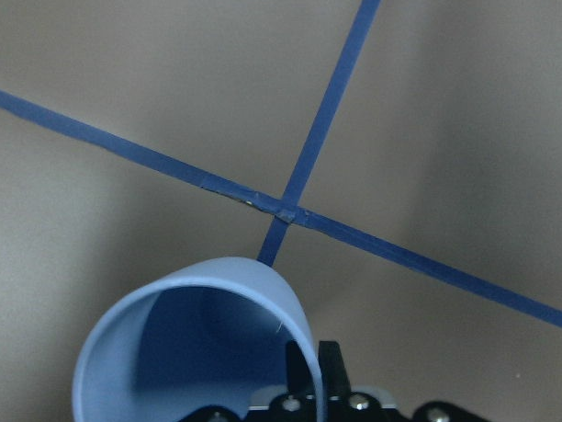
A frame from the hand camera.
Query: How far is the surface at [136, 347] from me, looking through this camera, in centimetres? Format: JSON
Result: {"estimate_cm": 17.9}
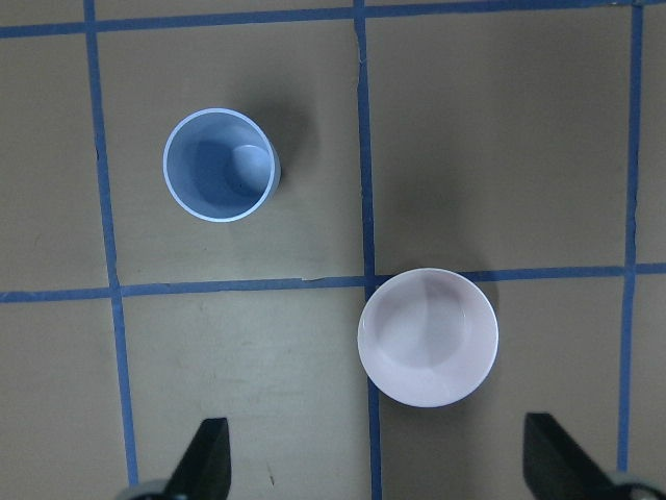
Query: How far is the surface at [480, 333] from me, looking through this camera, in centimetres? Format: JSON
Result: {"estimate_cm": 37.4}
